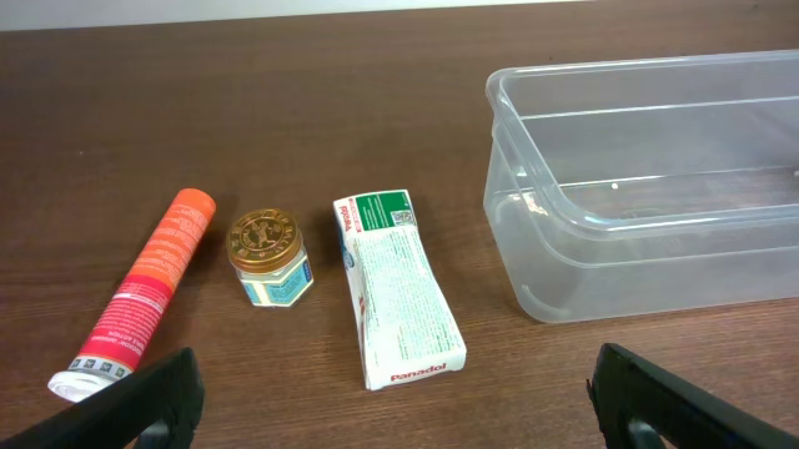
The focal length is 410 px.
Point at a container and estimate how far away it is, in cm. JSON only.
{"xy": [642, 198], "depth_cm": 31.3}
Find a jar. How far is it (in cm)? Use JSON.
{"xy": [267, 255], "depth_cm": 21.6}
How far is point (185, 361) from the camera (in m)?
0.089
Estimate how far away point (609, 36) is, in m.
0.507
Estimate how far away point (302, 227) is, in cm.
29.5
